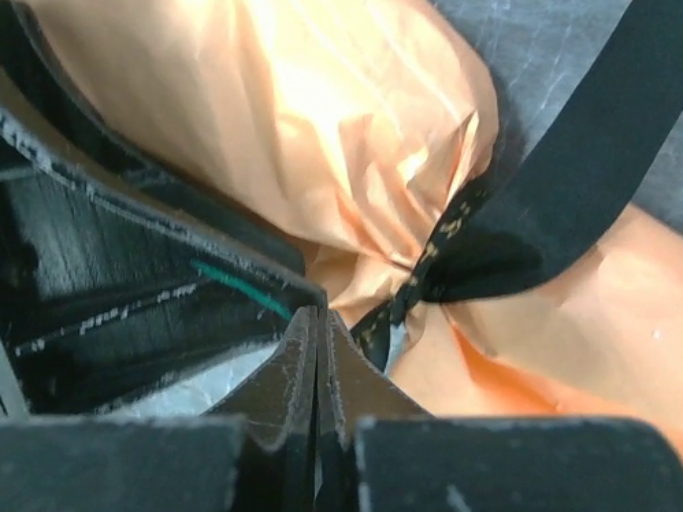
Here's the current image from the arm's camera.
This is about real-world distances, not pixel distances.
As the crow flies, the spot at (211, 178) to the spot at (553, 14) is 12.2 cm.
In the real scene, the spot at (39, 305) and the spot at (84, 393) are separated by 2.5 cm, point to point.
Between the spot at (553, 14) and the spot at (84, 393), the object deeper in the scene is the spot at (553, 14).
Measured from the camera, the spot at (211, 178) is 16.8 cm away.
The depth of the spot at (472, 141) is 15.5 cm.
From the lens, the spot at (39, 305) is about 12.4 cm away.
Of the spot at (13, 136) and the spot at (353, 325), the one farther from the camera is the spot at (353, 325).
